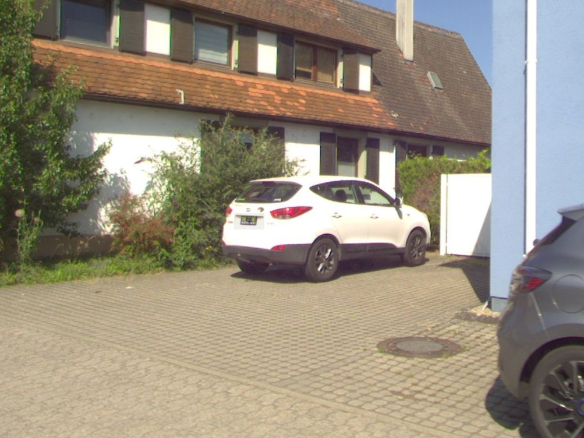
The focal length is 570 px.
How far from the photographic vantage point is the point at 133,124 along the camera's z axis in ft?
39.5

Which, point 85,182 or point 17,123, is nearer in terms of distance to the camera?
point 17,123

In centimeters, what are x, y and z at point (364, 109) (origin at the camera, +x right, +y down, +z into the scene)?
(203, -294, 1578)

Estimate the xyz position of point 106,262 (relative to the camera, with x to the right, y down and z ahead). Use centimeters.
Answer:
(-317, 71, 1077)

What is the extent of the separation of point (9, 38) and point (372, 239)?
673 cm

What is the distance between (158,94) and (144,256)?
3.30 m

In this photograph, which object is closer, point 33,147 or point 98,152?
point 33,147

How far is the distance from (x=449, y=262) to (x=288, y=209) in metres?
4.41

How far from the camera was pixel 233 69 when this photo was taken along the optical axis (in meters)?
14.1

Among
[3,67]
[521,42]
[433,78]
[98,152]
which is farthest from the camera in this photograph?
[433,78]

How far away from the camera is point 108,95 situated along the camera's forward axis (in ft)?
37.2

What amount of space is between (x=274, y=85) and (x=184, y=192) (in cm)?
431

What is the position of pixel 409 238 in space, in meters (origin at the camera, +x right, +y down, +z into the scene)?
(2.24, 0.37, 10.76)

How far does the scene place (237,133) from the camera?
1098 centimetres

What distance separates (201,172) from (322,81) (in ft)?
15.9

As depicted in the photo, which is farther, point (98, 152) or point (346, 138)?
point (346, 138)

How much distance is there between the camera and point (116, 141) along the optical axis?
11.9 meters

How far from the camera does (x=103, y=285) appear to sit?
919 centimetres

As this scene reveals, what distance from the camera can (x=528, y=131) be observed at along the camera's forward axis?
595 cm

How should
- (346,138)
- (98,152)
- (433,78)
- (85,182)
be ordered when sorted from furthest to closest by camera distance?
1. (433,78)
2. (346,138)
3. (98,152)
4. (85,182)

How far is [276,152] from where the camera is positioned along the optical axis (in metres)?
12.4

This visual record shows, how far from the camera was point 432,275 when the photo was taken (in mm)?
9719

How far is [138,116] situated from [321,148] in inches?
180
